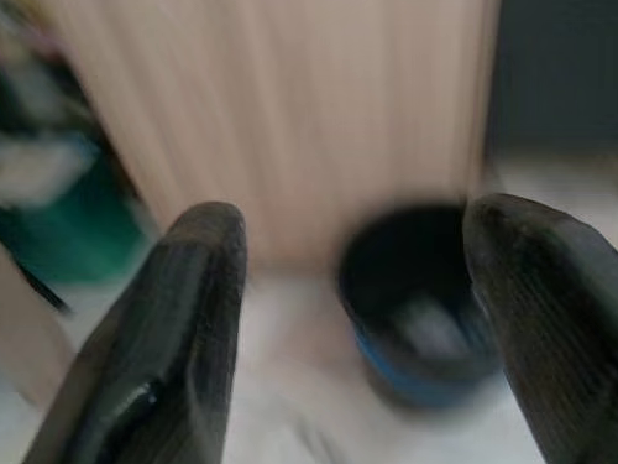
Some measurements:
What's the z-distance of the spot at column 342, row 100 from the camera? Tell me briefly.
73.8 cm, roughly.
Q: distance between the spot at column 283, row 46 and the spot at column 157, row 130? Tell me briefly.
About 27.6 cm apart.
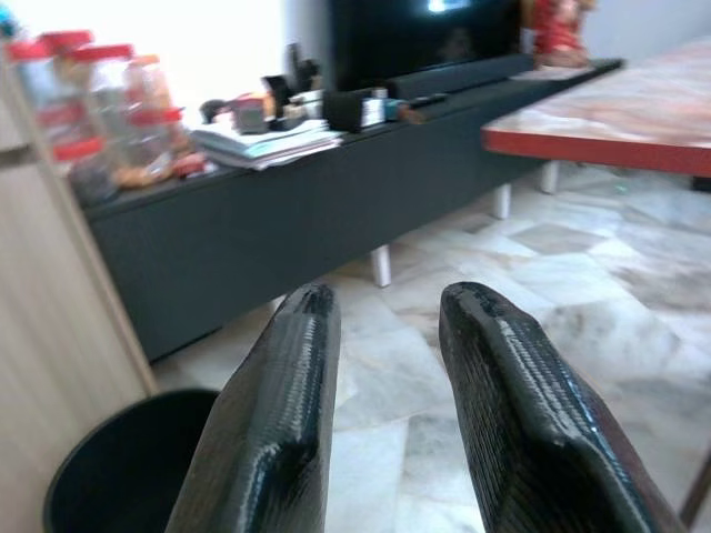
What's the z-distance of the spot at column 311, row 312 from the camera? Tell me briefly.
7.8 cm, roughly.
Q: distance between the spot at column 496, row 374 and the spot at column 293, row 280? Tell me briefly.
About 114.2 cm apart.
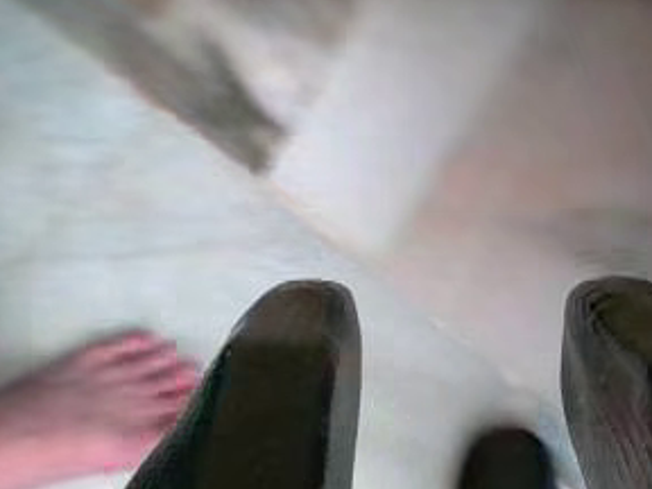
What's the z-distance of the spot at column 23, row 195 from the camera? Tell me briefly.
73.0 cm, roughly.
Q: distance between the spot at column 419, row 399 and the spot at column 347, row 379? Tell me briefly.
About 56.1 cm apart.
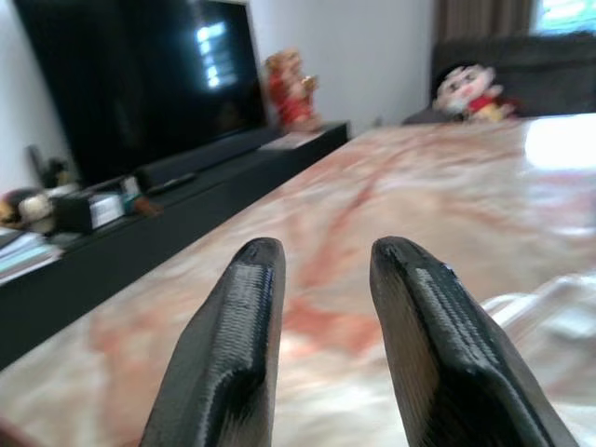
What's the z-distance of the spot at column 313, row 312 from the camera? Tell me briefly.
27.5 cm, roughly.
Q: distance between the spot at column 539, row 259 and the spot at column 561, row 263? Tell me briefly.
About 1.4 cm apart.
